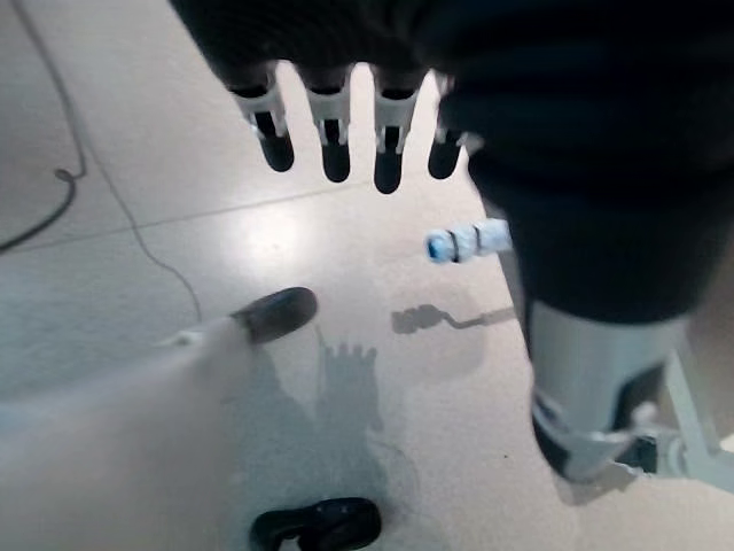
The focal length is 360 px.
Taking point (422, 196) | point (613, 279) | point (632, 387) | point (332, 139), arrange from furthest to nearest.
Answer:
point (422, 196) → point (332, 139) → point (632, 387) → point (613, 279)

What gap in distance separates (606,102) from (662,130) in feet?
0.045

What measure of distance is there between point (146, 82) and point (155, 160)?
0.495ft

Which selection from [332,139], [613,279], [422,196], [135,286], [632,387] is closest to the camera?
[613,279]

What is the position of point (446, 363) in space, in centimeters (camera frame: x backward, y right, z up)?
(-64.4, 13.0, -12.2)

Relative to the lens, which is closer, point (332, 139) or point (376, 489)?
point (332, 139)

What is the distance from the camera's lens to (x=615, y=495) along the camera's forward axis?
2.157 feet

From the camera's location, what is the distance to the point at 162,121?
62.8 centimetres

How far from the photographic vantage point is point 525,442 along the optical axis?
0.647 metres

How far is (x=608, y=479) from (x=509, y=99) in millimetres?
814

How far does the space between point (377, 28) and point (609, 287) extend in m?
0.074

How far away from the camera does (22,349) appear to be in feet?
1.750

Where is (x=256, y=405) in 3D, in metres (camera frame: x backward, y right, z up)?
(-0.573, -0.188, -0.176)

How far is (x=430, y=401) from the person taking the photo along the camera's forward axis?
0.628m

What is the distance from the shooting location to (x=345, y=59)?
86 millimetres

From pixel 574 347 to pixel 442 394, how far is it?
56.4 cm

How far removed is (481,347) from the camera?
2.165 ft

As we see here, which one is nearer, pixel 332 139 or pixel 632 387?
pixel 632 387

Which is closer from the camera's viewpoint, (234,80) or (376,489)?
(234,80)

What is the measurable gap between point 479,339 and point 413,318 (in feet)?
0.431

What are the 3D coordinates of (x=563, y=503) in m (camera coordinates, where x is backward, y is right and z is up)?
(-0.637, 0.335, -0.368)

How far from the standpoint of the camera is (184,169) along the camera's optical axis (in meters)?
0.620

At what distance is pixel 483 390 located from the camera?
648 millimetres
